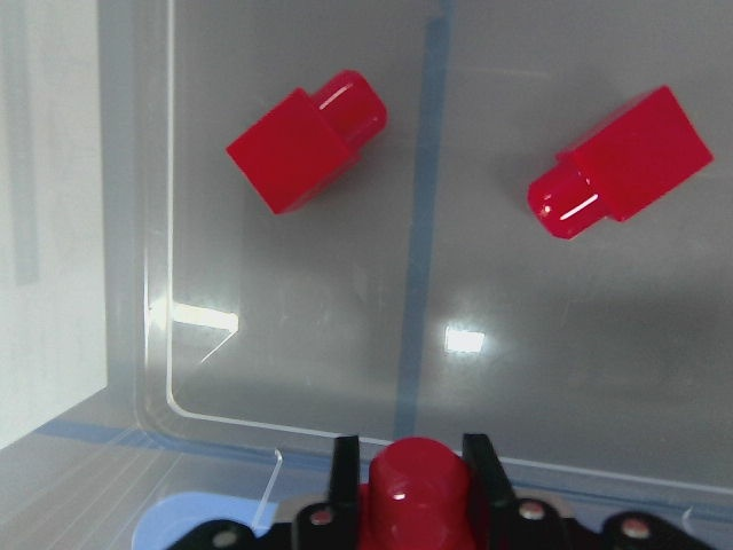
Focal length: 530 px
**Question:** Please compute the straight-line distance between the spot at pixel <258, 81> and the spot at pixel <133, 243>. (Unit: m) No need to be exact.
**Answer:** They're about 0.09 m apart.

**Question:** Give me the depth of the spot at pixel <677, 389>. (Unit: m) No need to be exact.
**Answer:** That's 0.23 m.

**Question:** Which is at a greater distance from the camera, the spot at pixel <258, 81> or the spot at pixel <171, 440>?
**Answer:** That's the spot at pixel <171, 440>.

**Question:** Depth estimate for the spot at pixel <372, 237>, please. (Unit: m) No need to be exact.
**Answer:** Looks like 0.23 m.

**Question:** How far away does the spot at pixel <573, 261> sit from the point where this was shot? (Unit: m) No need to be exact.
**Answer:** 0.23 m.

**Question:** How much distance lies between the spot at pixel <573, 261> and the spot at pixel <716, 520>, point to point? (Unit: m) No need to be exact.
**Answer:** Roughly 0.14 m in a straight line.

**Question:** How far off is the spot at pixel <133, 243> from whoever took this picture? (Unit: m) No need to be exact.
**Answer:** Depth: 0.24 m.

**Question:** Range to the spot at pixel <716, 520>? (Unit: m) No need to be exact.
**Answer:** Maybe 0.24 m.

